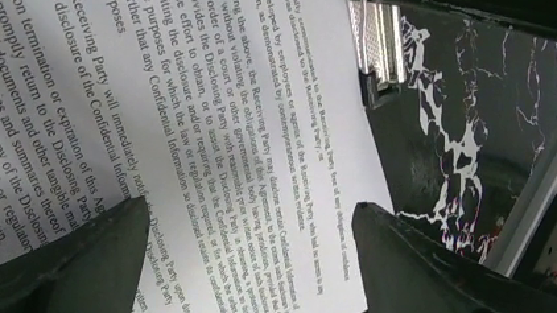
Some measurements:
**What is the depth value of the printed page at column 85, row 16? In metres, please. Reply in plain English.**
I'd say 0.13 meters.

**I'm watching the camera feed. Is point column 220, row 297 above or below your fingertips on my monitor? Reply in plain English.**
Point column 220, row 297 appears below the fingertips in the picture.

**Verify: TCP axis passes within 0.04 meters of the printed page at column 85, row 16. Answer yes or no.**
no

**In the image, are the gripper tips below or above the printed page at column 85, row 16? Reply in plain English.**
The gripper tips appear below the printed page at column 85, row 16 in the image.

